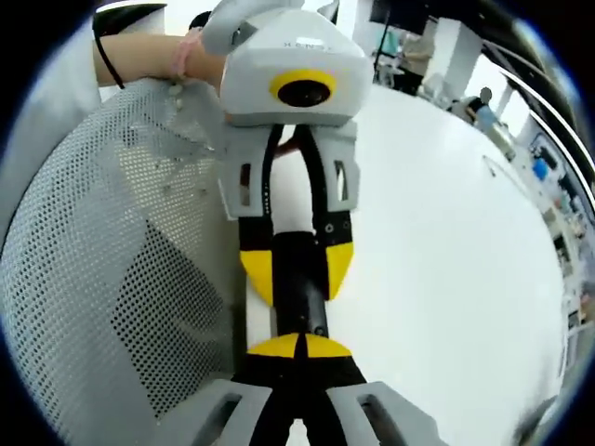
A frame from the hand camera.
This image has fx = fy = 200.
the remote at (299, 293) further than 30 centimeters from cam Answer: Nope.
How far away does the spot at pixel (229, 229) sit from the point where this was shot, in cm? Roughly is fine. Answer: About 18 centimeters.
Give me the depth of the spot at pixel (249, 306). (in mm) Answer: About 149 millimeters.
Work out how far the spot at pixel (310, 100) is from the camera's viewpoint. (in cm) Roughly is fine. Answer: About 7 centimeters.
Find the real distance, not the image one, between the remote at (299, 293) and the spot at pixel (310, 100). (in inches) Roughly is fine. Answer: About 5 inches.
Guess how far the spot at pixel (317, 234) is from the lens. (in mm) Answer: About 130 millimeters.
